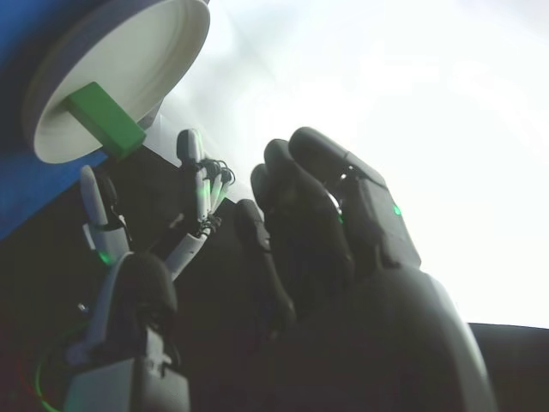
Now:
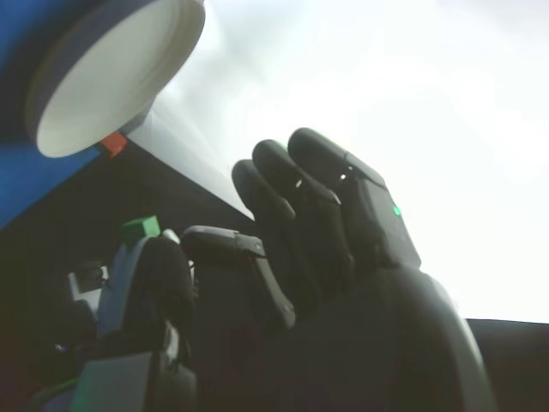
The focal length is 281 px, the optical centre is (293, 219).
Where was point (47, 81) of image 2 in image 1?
[41, 90]
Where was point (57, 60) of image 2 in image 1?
[52, 67]
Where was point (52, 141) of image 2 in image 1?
[52, 146]
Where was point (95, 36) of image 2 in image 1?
[91, 41]
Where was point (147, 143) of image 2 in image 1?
[155, 144]
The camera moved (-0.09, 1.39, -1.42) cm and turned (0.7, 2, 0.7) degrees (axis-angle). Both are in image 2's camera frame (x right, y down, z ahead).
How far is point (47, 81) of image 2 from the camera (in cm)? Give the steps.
Same point in image 1: (41, 90)
Lens distortion: small
With the camera's turn undone = (41, 90) rotated by (-0.7, -2, -0.7) degrees = (23, 93)
Shift in x = 23 - 47 = -24 px
Pixels from centre = 23 - 293 = -270 px
Depth = (focal length × move right - pixels from centre × move ahead) / shift = (281 × (-0.09) - (-270) × (-1.42)) / (-24) = (-25.29 - 383.4) / (-24) = -408.69 / (-24) = 17.0 cm
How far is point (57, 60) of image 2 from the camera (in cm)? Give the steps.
Same point in image 1: (52, 67)
Lens distortion: too large to triangulate
Depth ≈ 17.0 cm
